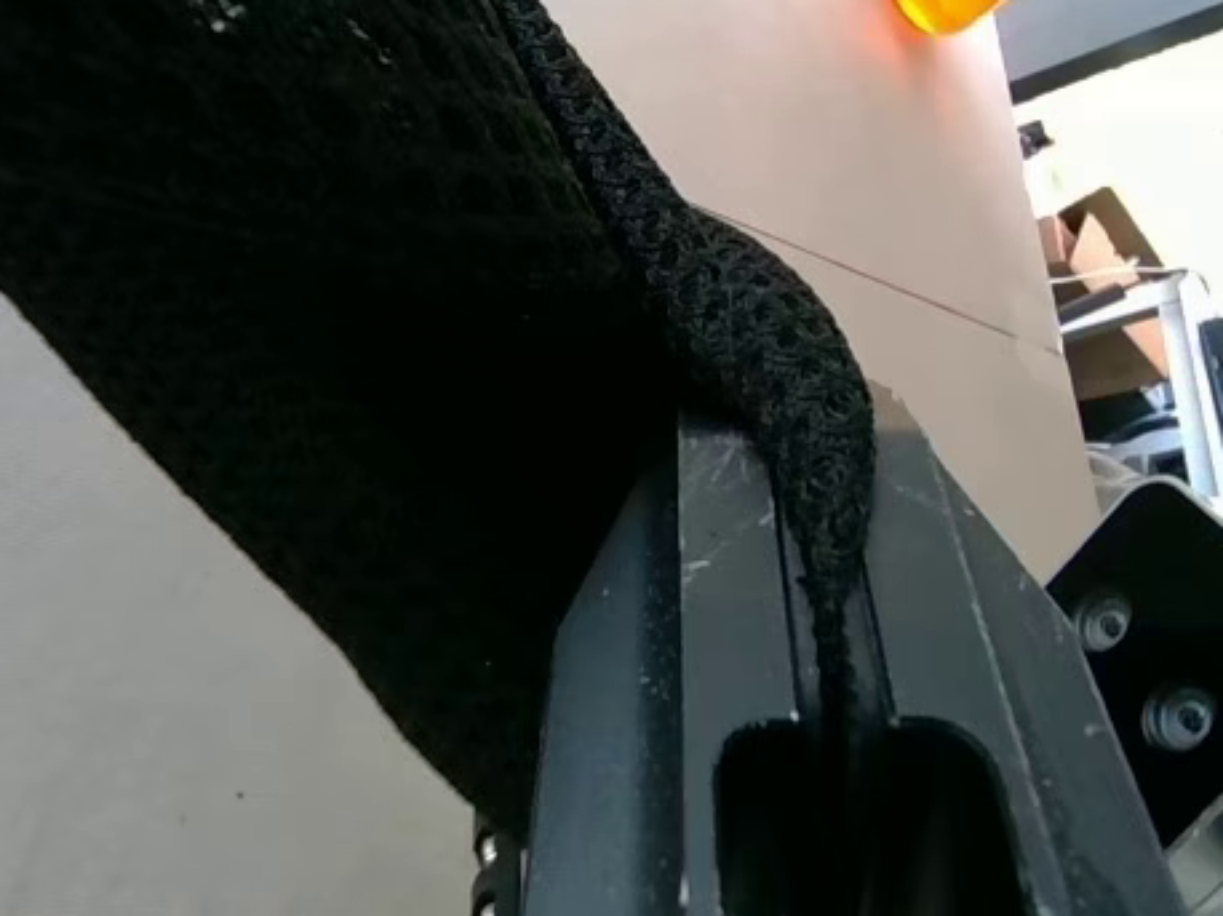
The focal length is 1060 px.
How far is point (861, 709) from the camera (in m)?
0.060
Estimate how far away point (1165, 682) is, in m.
0.134
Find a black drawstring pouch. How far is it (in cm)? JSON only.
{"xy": [279, 150], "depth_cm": 6.4}
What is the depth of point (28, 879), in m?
0.153
